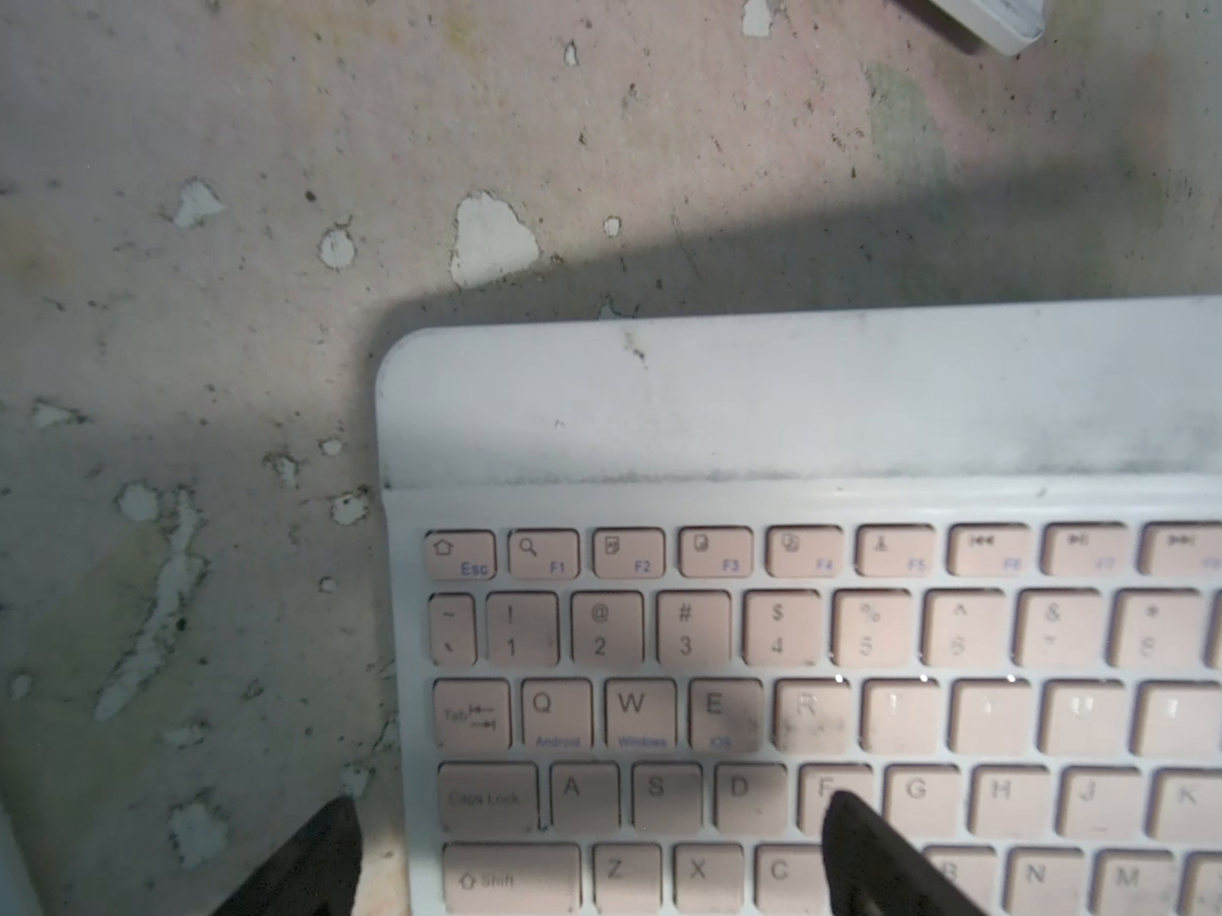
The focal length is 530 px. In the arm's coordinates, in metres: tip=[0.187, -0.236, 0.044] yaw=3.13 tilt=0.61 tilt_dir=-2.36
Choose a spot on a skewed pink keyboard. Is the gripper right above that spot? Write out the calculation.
Skewed pink keyboard: pixel (1081, 696)
Where the gripper would land: (585, 770)
Error right in the image ≈ 0.085 m
Error up in the image ≈ 0.013 m
Image right, in the arm's axes = (cos(yaw), sin(yaw)) = (cos(3.13), sin(3.13)) = (-1.000, 0.012)
Image up, in the arm's axes = (-sin(yaw), cos(yaw)) = (-0.012, -1.000)
Move = error right × image right + error up × image up = 0.085 × (-1.000, 0.012) + 0.013 × (-0.012, -1.000) = (-0.085, -0.012) m
Goal = tip + move = (0.187, -0.236) + (-0.085, -0.012) = (0.102, -0.248) m
Distance to move = √((-0.085)² + (-0.012)²) = 0.086 m
Lined up (within 0.02 m)? 0.086 ≥ 0.02, so no
